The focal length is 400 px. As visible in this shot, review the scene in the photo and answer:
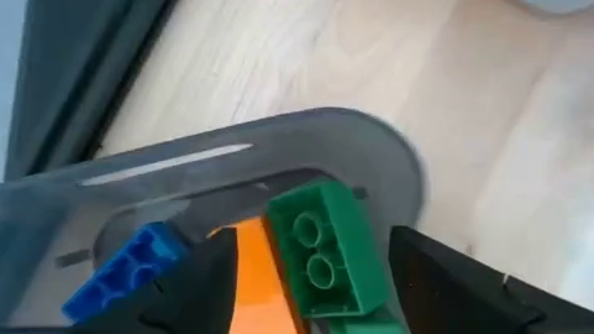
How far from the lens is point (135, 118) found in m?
0.174

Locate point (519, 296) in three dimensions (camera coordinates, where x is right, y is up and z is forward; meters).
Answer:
(0.037, -0.021, 0.068)

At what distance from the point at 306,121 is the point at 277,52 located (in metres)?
0.034

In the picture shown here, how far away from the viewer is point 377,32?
17.6cm

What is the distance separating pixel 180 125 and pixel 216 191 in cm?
3.4

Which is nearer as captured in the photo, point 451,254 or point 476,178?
point 451,254

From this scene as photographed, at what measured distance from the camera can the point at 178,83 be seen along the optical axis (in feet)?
0.573

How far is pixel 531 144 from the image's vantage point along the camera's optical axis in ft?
0.571

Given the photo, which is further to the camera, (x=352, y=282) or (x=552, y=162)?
(x=552, y=162)

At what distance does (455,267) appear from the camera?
79mm

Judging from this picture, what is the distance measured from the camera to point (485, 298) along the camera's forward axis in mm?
67

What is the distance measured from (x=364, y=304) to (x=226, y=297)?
46 mm

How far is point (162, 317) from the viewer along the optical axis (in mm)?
59

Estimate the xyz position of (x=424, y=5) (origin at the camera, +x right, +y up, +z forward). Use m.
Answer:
(0.055, 0.070, 0.177)

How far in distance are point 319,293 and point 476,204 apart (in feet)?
0.279

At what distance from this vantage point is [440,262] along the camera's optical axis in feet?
0.268

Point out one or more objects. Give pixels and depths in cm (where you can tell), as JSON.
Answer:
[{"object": "orange block", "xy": [259, 302], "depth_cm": 12.8}, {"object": "green block", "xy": [326, 251], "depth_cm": 12.2}, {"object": "blue block", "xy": [122, 271]}]

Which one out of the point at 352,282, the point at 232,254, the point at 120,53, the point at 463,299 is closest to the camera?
the point at 463,299
